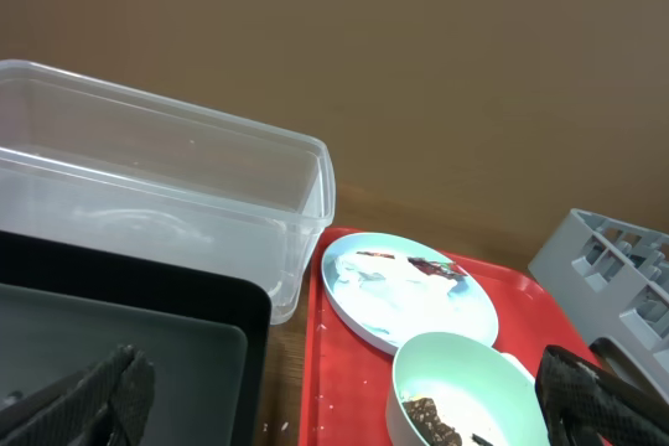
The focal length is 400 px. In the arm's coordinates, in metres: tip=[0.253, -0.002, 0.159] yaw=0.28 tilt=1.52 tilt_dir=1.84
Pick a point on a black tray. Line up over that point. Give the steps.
Black tray: at (53, 301)
Spot straight below the gripper: below the picture
Gap right in the picture ≈ -0.165 m
Gap up in the picture ≈ 0.155 m
Picture right, in the arm's axes = (cos(yaw), sin(yaw)) = (cos(0.28), sin(0.28)) = (0.961, 0.276)
Picture up, in the arm's axes = (-sin(yaw), cos(yaw)) = (-0.276, 0.961)
Move = gap right * picture right + gap up * picture up = -0.165 * (0.961, 0.276) + 0.155 * (-0.276, 0.961) = (-0.201, 0.103) m
New position = tip + move = (0.253, -0.002) + (-0.201, 0.103) = (0.052, 0.101) m
Length of the move = sqrt((-0.201)^2 + 0.103^2) = 0.226 m
Lined up before moving (within 0.02 m)? 0.226 >= 0.02, so no
